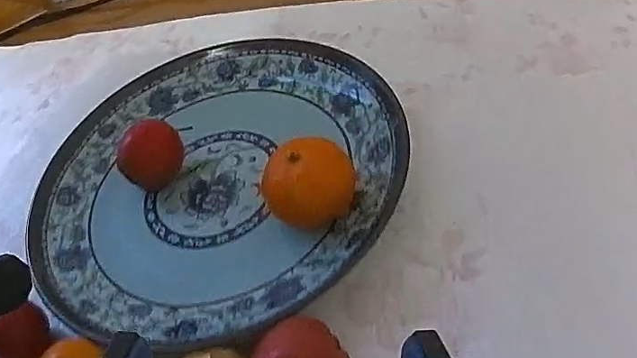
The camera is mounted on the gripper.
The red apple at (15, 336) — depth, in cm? 19.7 centimetres
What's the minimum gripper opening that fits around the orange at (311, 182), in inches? 1.3 inches
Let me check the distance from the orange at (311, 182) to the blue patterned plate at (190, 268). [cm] 6.2 centimetres
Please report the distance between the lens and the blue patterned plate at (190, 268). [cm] 22.2 centimetres
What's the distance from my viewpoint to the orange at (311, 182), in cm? 20.0 centimetres
